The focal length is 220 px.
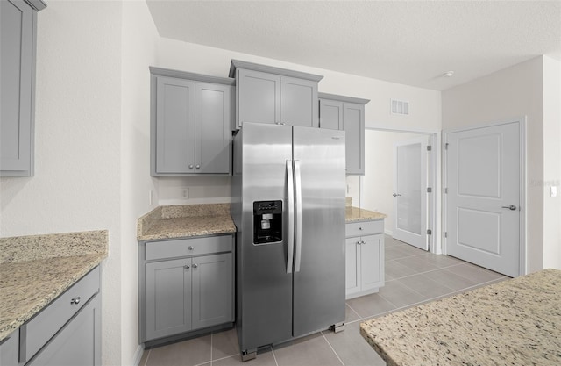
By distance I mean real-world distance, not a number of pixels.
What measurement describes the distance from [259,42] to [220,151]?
1.37 meters

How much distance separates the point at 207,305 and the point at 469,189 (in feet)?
13.4

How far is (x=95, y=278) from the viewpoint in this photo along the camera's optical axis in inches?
52.0

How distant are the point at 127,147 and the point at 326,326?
7.03 ft

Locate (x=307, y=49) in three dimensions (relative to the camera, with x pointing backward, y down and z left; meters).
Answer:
(-2.70, -1.61, -0.32)

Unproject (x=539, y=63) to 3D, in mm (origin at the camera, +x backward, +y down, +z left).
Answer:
(-2811, -1499, -3257)

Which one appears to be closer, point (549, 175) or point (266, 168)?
point (266, 168)

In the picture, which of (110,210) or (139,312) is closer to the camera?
(110,210)

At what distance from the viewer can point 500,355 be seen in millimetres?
541

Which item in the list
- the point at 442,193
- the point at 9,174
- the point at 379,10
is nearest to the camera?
the point at 9,174

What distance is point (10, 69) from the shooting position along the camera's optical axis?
1.12 meters

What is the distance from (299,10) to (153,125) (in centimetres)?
172

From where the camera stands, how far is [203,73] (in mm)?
2600

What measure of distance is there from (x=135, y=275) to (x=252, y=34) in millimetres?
2533

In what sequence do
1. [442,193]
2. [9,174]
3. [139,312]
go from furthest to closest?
[442,193]
[139,312]
[9,174]

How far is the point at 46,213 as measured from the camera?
1.31 meters

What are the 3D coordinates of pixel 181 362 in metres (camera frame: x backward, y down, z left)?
(-1.71, 1.37, 0.76)

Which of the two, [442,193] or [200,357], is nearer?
[200,357]

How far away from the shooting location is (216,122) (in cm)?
225

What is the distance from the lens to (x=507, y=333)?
2.04 feet

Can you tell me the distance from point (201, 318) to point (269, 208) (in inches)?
43.5

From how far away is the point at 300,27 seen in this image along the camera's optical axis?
2.30 metres

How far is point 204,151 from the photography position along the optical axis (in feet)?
7.30
